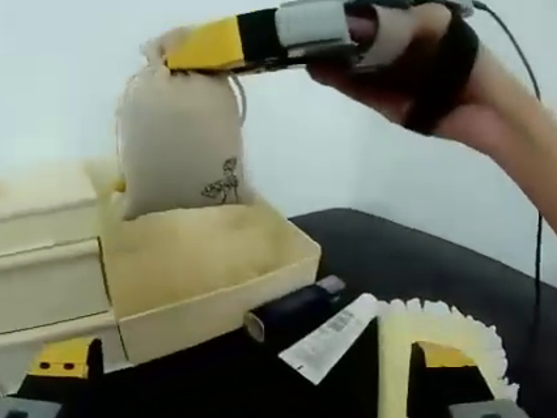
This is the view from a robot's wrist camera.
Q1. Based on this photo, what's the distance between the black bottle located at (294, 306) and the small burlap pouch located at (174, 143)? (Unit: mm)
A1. About 186 millimetres, straight-line.

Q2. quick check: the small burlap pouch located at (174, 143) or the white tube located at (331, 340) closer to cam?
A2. Closer: the small burlap pouch

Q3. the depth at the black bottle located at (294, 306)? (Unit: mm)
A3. Estimated at 253 millimetres.

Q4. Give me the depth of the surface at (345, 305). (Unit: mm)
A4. 299 millimetres, roughly.

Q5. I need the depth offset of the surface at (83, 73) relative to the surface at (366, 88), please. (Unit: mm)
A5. by 103 millimetres

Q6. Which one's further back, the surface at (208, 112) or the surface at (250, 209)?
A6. The surface at (250, 209) is farther.

